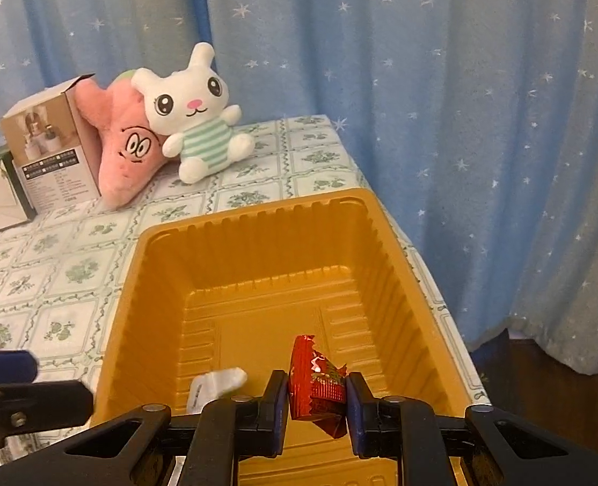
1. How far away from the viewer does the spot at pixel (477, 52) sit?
I'd say 0.613 m.
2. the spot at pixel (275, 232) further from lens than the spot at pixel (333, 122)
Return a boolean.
false
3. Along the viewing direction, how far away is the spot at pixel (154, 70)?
Roughly 0.660 m from the viewpoint.
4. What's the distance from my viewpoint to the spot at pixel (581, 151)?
Roughly 0.695 m.
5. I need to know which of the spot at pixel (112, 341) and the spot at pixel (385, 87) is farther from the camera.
Probably the spot at pixel (385, 87).
